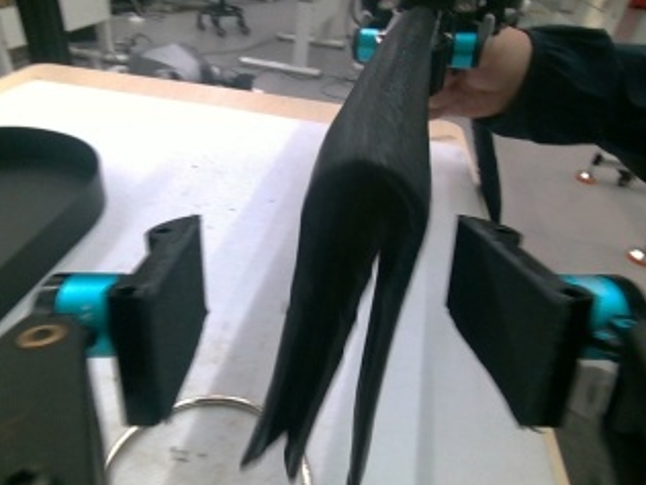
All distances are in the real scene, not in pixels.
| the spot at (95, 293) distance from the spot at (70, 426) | 3.1 centimeters |
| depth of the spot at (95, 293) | 7.4 centimeters |
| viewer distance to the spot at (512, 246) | 9.4 centimeters |
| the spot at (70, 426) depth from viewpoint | 4.8 centimeters |
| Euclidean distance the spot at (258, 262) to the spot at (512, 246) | 21.3 centimeters |
